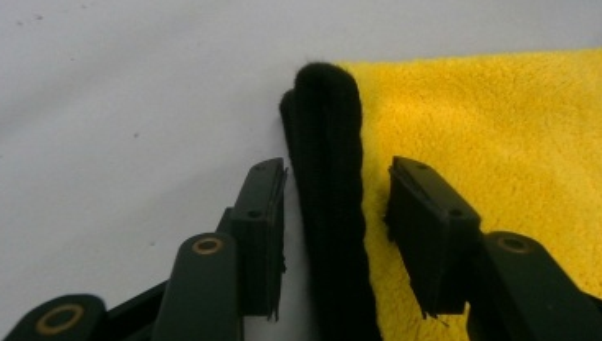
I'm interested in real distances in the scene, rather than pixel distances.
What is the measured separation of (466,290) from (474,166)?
0.055 m

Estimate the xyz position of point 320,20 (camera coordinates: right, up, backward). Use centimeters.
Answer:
(0.8, 6.3, -14.9)

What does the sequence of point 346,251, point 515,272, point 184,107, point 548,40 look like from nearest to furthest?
1. point 515,272
2. point 346,251
3. point 184,107
4. point 548,40

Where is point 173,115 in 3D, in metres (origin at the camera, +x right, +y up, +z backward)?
(-0.044, 0.019, -0.122)

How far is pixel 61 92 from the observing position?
0.387 ft

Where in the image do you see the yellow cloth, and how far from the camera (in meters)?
(512, 135), 0.125 meters

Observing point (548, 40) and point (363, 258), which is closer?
point (363, 258)

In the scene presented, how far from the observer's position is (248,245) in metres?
0.071

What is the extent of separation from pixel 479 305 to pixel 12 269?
0.383ft

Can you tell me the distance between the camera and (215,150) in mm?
120

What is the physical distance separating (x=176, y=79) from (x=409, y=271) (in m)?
0.100

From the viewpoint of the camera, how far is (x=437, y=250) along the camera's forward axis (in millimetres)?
73

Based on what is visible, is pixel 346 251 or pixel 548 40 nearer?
pixel 346 251

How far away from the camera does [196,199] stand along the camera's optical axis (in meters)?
0.112

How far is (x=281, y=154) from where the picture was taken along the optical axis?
0.114 meters

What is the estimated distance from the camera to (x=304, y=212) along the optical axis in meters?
0.098

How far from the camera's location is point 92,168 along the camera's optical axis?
111 millimetres

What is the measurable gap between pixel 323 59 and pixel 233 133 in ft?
0.160
